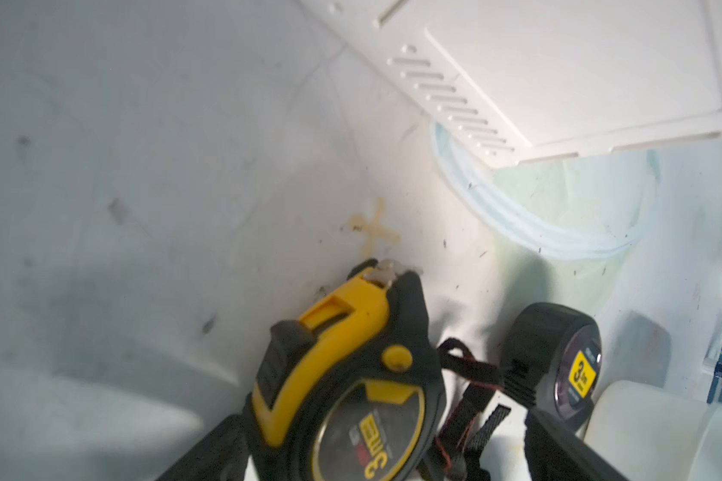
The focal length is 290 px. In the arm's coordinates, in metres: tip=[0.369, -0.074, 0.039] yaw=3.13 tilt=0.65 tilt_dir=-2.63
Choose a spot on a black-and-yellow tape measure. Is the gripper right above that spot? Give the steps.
Black-and-yellow tape measure: pixel (362, 378)
Spot straight below the gripper: (386, 416)
Offset right in the picture ≈ -0.014 m
Offset up in the picture ≈ 0.024 m
Picture right, in the arm's axes = (cos(yaw), sin(yaw)) = (cos(3.13), sin(3.13)) = (-1.000, 0.012)
Picture up, in the arm's axes = (-sin(yaw), cos(yaw)) = (-0.012, -1.000)
Move = offset right × picture right + offset up × picture up = -0.014 × (-1.000, 0.012) + 0.024 × (-0.012, -1.000) = (0.014, -0.024) m
New position = tip + move = (0.369, -0.074) + (0.014, -0.024) = (0.383, -0.098) m
Length of the move = √(0.014² + (-0.024)²) = 0.028 m
Lined up (within 0.02 m)? 0.028 ≥ 0.02, so no
